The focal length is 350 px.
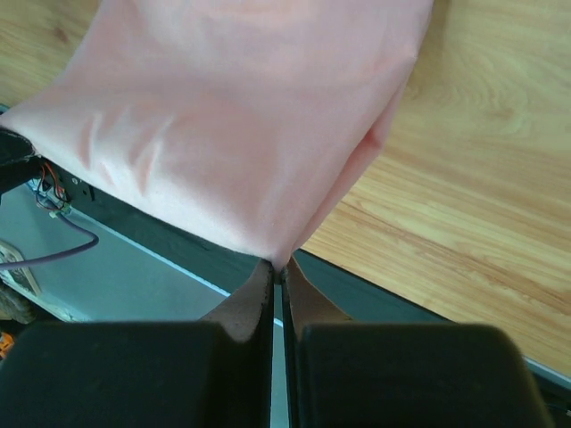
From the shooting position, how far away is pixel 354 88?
0.587ft

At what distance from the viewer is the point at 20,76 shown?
1.208 feet

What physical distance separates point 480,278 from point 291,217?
19.1 cm

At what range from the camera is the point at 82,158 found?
0.189 meters

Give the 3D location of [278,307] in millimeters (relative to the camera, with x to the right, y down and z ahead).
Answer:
(-1, 24, 88)

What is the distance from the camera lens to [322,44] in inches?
7.41

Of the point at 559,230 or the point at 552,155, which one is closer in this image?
the point at 552,155

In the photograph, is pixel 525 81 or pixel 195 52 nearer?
pixel 525 81

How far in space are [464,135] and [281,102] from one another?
0.112 m

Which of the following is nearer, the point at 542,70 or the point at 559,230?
the point at 542,70

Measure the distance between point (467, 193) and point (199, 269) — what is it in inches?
11.86

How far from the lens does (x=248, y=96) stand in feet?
0.647

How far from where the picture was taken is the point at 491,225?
22.9 centimetres

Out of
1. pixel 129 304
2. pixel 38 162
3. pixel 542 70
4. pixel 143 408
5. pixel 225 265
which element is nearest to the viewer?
pixel 143 408

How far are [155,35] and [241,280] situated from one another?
0.255 m

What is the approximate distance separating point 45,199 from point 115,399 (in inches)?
22.03

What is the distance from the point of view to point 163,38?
0.739 feet

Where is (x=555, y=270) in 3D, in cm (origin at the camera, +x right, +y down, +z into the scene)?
(18.2, 3.9, 22.6)

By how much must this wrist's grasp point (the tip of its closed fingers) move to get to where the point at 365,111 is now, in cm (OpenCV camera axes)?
(4.2, -7.0, 2.0)

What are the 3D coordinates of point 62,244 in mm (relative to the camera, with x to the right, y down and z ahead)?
(-366, 54, 571)

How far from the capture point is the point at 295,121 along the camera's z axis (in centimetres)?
17.9

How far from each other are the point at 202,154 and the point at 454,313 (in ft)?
0.803

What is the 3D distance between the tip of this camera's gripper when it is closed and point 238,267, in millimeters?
236

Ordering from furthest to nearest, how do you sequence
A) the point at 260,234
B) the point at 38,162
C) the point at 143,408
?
1. the point at 38,162
2. the point at 260,234
3. the point at 143,408

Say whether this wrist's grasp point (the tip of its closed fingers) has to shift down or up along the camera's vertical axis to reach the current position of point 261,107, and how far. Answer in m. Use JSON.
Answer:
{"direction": "up", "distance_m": 0.078}

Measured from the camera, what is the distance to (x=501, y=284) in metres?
0.251

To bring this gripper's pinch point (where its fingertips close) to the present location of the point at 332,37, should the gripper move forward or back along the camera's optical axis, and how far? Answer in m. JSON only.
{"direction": "forward", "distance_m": 0.037}
